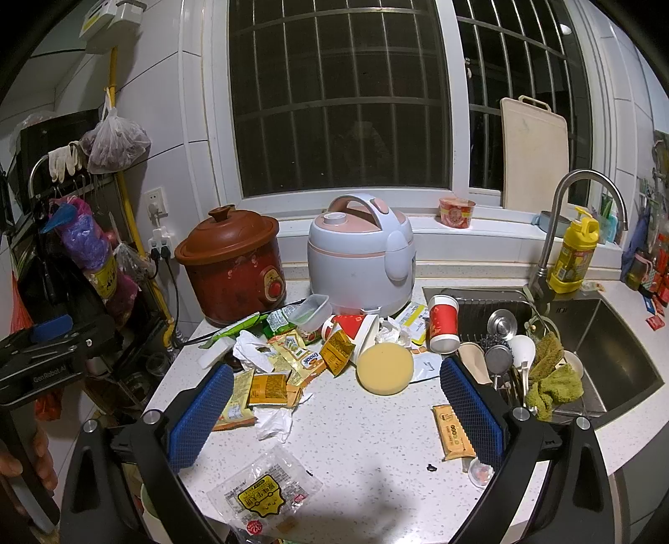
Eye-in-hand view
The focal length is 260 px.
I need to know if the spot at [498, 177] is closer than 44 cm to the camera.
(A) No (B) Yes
(A) No
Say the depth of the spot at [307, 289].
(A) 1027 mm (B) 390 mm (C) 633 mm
(C) 633 mm
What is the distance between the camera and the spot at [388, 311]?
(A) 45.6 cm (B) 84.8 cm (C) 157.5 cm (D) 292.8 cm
(A) 45.6 cm
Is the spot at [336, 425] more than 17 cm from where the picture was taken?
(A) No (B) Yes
(B) Yes
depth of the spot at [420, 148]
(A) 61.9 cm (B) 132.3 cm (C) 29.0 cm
(A) 61.9 cm
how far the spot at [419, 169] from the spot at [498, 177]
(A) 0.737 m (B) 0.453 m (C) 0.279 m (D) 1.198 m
(C) 0.279 m
